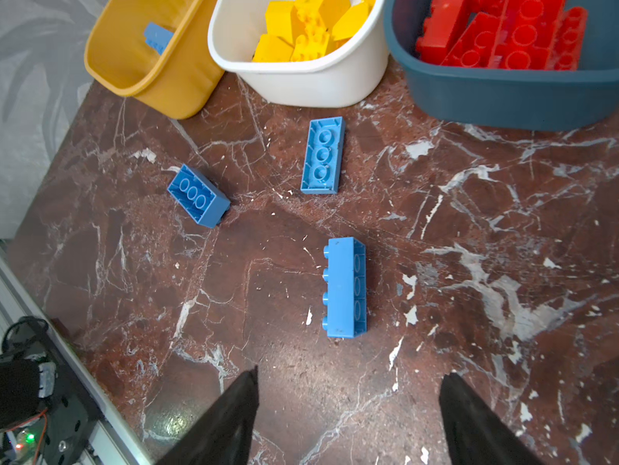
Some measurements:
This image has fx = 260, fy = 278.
Depth-wise, along the approach, the side-lying blue brick lies in front of the fingers by 3.3 inches.
